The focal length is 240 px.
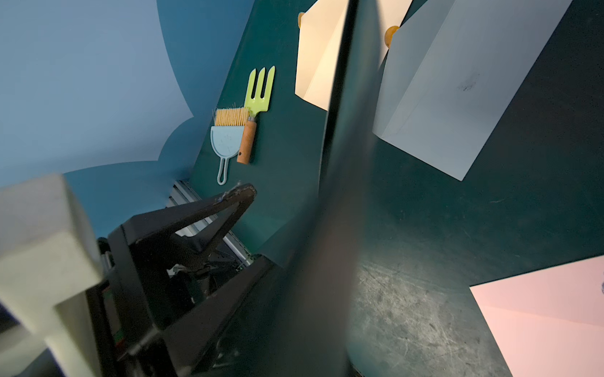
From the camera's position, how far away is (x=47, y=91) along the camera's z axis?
41.0 centimetres

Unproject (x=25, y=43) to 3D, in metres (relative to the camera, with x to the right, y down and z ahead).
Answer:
(-0.433, -0.212, 0.365)

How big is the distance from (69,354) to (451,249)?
0.320 metres

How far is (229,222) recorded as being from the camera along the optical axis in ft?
0.616

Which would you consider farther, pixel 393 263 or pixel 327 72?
pixel 327 72

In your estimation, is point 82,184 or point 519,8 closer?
point 519,8

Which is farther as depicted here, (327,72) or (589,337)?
(327,72)

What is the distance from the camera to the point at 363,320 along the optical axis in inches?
13.39

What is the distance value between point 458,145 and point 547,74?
10.4cm

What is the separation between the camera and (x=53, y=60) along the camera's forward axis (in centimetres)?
39.4

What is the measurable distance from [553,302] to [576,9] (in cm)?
27.5

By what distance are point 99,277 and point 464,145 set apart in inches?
13.20

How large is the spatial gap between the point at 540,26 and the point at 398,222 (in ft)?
0.840

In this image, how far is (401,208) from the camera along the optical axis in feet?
1.048

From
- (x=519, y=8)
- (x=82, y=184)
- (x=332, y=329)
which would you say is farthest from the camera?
(x=82, y=184)

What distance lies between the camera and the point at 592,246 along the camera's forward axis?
0.224 meters

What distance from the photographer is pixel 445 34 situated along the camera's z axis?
11.74 inches

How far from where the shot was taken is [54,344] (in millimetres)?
89

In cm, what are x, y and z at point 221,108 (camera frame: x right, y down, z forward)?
(-18.9, -17.9, 56.0)

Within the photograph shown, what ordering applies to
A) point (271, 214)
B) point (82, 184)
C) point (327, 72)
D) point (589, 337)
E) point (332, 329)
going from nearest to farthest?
point (589, 337), point (332, 329), point (327, 72), point (271, 214), point (82, 184)

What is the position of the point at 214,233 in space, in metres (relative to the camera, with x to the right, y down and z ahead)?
(-0.065, 0.030, 0.186)

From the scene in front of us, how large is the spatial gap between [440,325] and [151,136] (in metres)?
0.624

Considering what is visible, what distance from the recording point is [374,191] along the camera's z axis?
342 mm
